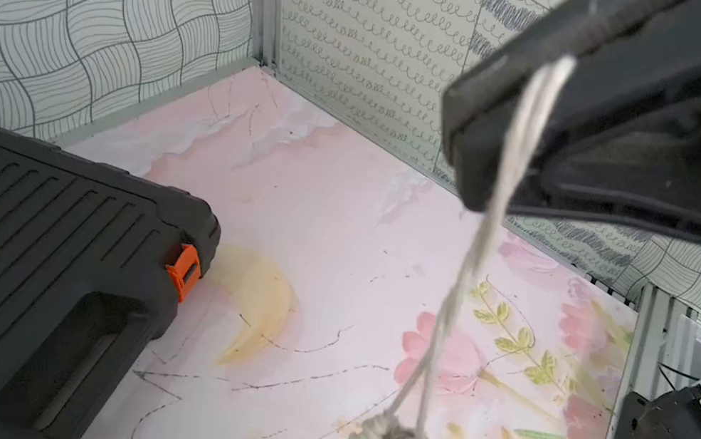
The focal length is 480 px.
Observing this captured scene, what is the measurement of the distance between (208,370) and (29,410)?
0.131m

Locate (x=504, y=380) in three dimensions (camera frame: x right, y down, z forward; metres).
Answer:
(0.180, 0.176, 0.522)

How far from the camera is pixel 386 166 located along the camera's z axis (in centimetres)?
75.4

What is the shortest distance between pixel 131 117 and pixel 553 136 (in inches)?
29.85

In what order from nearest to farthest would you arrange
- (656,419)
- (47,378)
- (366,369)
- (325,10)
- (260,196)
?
(656,419) < (47,378) < (366,369) < (260,196) < (325,10)

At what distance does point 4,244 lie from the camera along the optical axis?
47.9 centimetres

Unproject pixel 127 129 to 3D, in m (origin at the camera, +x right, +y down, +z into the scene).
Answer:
(-0.264, -0.099, 0.715)

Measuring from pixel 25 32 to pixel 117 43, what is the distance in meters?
0.102

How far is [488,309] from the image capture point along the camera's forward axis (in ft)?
1.944

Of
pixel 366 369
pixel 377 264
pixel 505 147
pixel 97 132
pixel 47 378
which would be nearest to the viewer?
pixel 505 147

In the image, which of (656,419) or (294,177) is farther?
(294,177)

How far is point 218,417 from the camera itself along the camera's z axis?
1.537ft

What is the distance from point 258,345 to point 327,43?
1.672ft

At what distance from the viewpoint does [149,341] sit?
1.694ft

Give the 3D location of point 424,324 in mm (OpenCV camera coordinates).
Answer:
(91, 118, 565)

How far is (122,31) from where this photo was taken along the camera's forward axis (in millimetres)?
712

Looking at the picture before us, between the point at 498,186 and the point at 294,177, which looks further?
the point at 294,177

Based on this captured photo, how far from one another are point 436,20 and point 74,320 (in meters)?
0.545

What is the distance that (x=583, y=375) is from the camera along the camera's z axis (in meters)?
0.537

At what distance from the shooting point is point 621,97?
6.3cm

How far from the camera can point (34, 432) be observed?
382mm

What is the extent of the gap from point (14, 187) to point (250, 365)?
0.819 feet

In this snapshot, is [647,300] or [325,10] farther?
[325,10]
